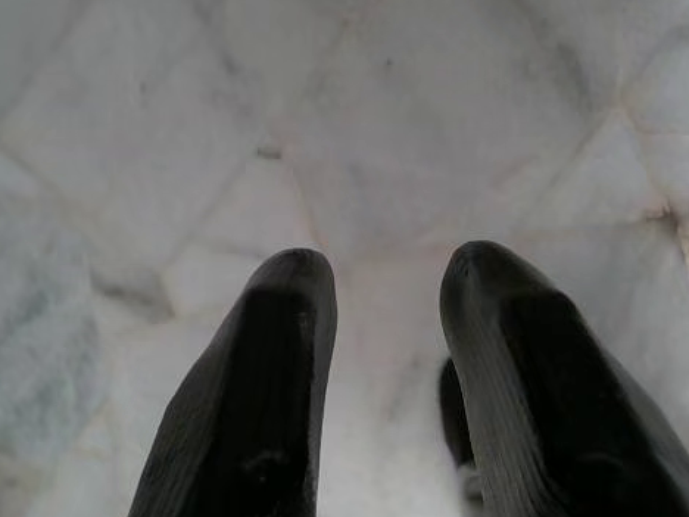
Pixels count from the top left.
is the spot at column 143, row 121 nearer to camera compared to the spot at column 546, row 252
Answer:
No.
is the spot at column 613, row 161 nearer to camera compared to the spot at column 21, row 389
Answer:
Yes.
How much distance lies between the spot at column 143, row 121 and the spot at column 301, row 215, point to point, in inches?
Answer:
10.4 inches.
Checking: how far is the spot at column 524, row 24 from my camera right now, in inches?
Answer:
27.3 inches.
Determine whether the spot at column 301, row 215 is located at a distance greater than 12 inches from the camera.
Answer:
Yes.
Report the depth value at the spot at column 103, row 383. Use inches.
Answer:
29.7 inches.
